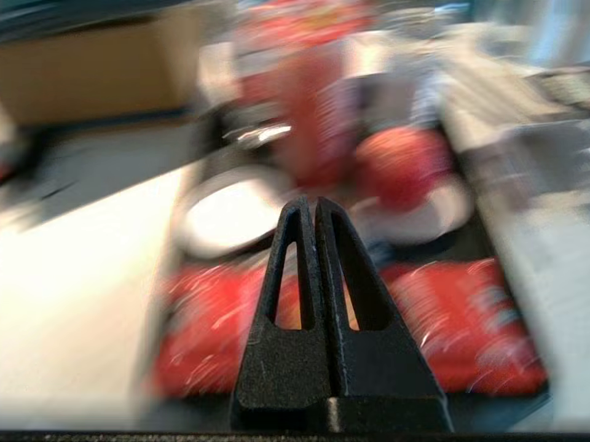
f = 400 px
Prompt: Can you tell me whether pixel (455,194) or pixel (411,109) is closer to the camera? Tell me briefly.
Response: Pixel (455,194) is closer to the camera.

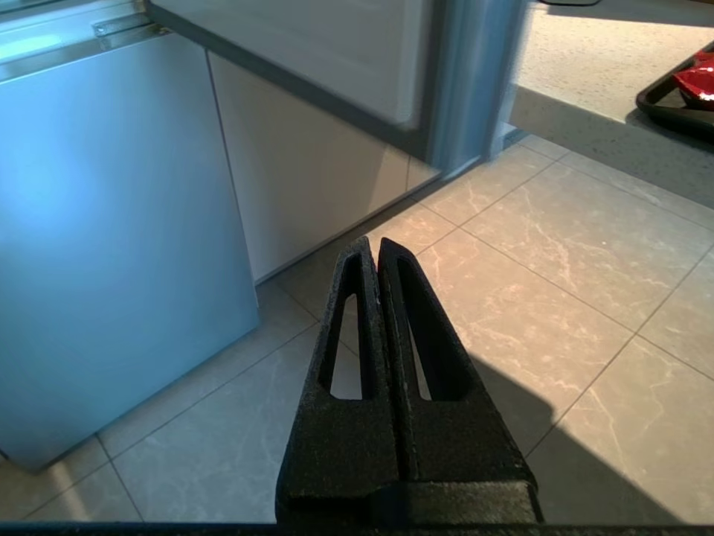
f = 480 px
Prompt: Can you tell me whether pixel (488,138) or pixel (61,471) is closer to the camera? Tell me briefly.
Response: Pixel (488,138) is closer to the camera.

